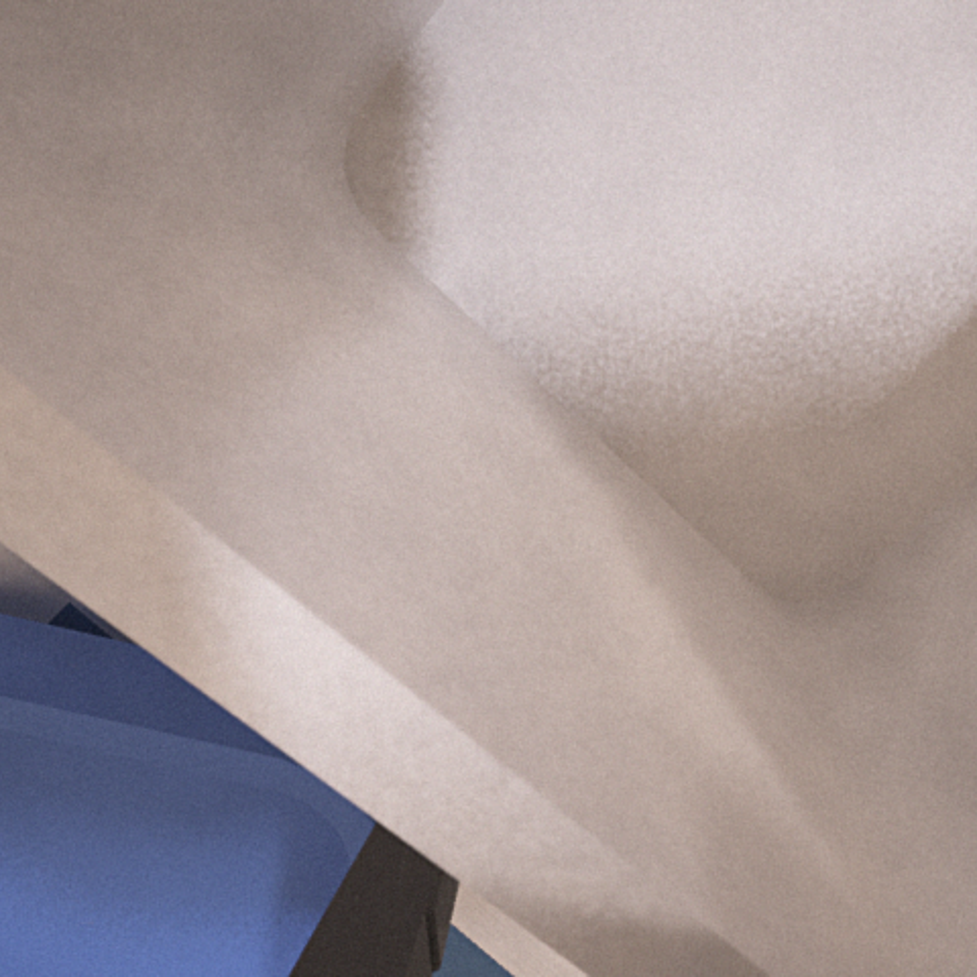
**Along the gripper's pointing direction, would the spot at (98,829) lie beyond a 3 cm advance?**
No

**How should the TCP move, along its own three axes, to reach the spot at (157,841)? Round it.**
I'd say 9 cm to the left, 3 cm down and 1 cm forward.

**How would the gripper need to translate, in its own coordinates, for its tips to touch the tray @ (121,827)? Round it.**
10 cm to the left, 3 cm down and 1 cm forward in the hand's frame.

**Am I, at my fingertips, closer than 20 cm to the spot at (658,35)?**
Yes

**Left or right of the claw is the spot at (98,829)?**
Left, I think.

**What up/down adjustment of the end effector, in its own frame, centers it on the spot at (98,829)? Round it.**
Looks like 3 cm down.

